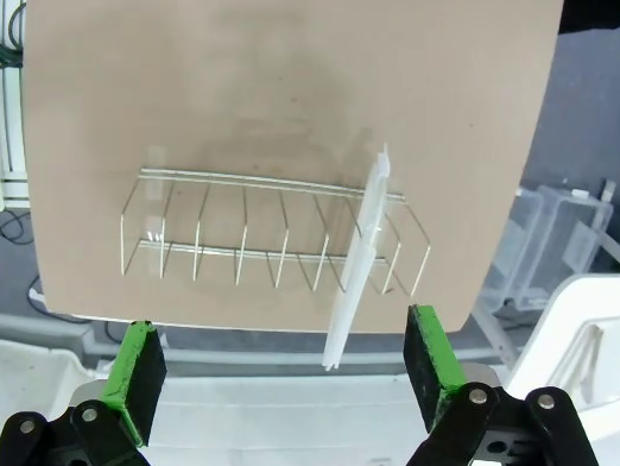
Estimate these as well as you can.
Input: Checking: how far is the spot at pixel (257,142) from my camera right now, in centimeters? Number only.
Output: 44.2
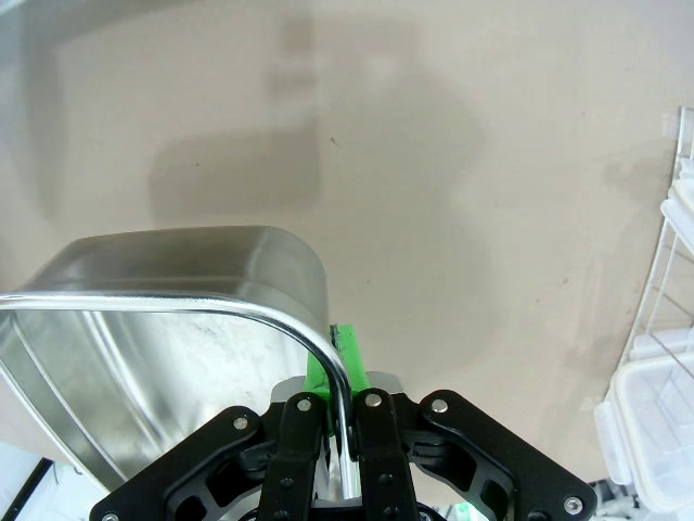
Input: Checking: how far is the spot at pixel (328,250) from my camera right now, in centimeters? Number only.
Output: 26.2
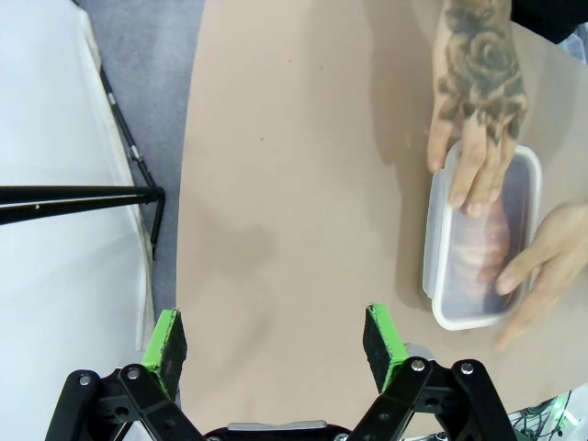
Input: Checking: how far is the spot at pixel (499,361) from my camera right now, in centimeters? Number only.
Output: 38.4
